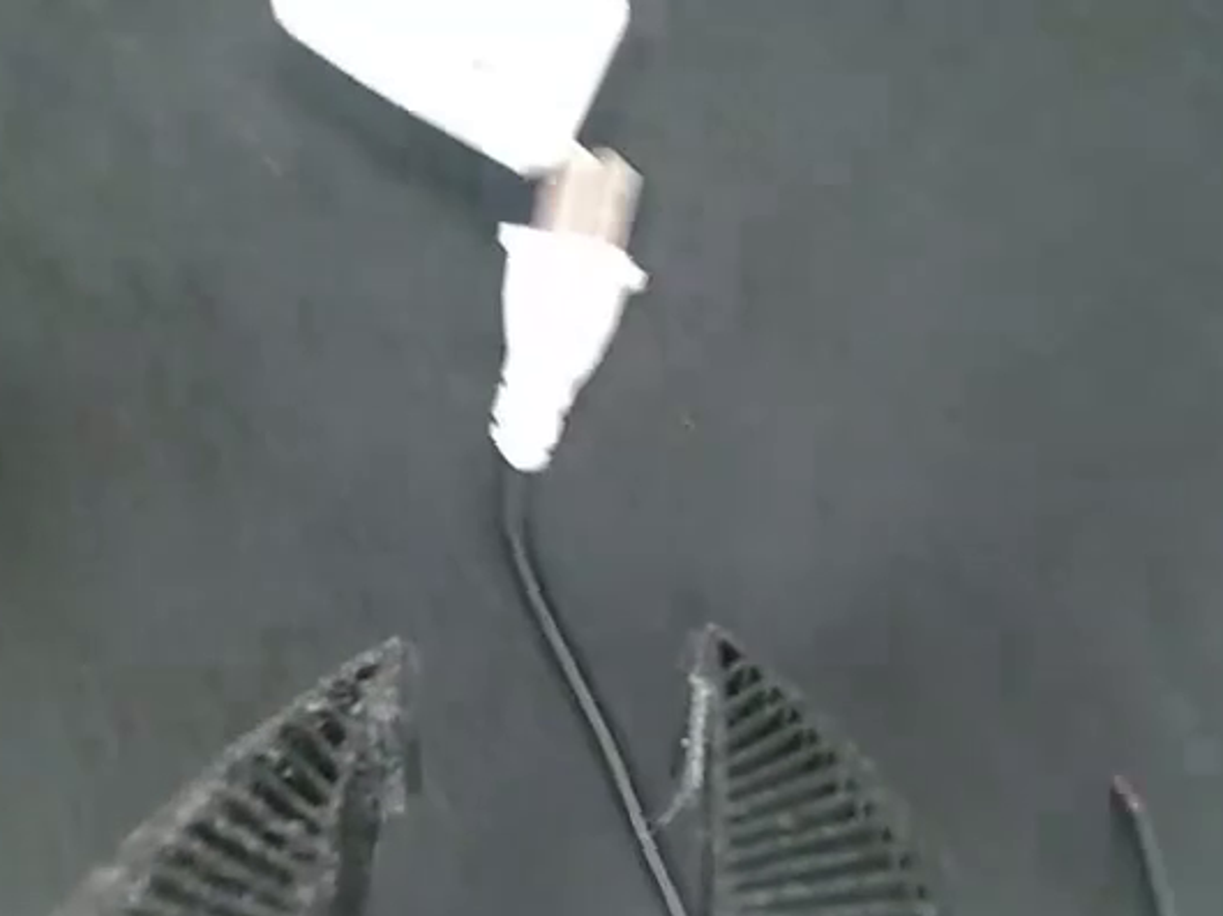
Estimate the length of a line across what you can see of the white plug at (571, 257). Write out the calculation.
True size ≈ 4.8 cm
Opposite edges: (566, 415), (576, 152)
Size in the image = √((576 − 566)² + (415 − 152)²) = 263 px
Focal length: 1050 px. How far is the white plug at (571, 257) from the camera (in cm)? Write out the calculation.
Distance = focal length × true size / size in the image = 1050 × 4.8 / 263 = 19.2 cm
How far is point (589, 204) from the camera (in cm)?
18.2
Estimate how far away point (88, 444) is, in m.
0.193
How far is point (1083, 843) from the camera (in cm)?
24.4
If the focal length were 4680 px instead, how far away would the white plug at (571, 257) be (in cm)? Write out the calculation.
Distance = focal length × true size / size in the image = 4680 × 4.8 / 263 = 85.4 cm
